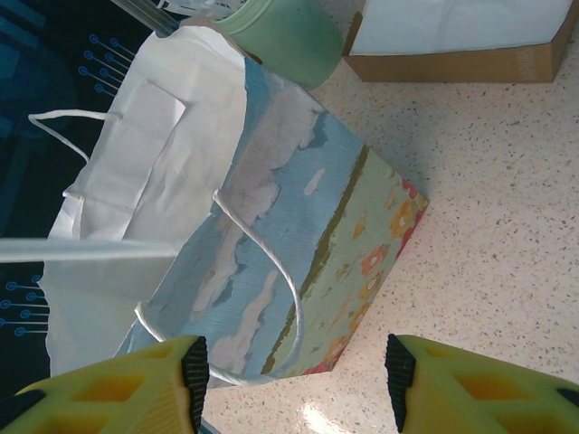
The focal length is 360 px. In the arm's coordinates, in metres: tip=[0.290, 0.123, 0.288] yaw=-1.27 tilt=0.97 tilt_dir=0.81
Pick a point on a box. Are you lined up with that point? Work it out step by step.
Box: at (531, 63)
Spot straight below the gripper: (482, 344)
Offset right in the picture ~ 0.085 m
Offset up in the picture ~ 0.231 m
Picture right, in the arm's axes = (cos(yaw), sin(yaw)) = (cos(-1.27), sin(-1.27)) = (0.296, -0.955)
Picture up, in the arm's axes = (-sin(yaw), cos(yaw)) = (0.955, 0.296)
Move = offset right * picture right + offset up * picture up = 0.085 * (0.296, -0.955) + 0.231 * (0.955, 0.296) = (0.246, -0.013) m
Goal = tip + move = (0.290, 0.123) + (0.246, -0.013) = (0.536, 0.110) m
Distance to move = sqrt(0.246**2 + (-0.013)**2) = 0.246 m
Lined up (within 0.02 m)? 0.246 >= 0.02, so no
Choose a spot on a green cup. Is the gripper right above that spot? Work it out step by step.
Green cup: at (296, 41)
Spot straight below the gripper: (482, 344)
Offset right in the picture ~ -0.132 m
Offset up in the picture ~ 0.353 m
Picture right, in the arm's axes = (cos(yaw), sin(yaw)) = (cos(-1.27), sin(-1.27)) = (0.296, -0.955)
Picture up, in the arm's axes = (-sin(yaw), cos(yaw)) = (0.955, 0.296)
Move = offset right * picture right + offset up * picture up = -0.132 * (0.296, -0.955) + 0.353 * (0.955, 0.296) = (0.298, 0.231) m
Goal = tip + move = (0.290, 0.123) + (0.298, 0.231) = (0.588, 0.354) m
Distance to move = sqrt(0.298**2 + 0.231**2) = 0.377 m
Lined up (within 0.02 m)? 0.377 >= 0.02, so no
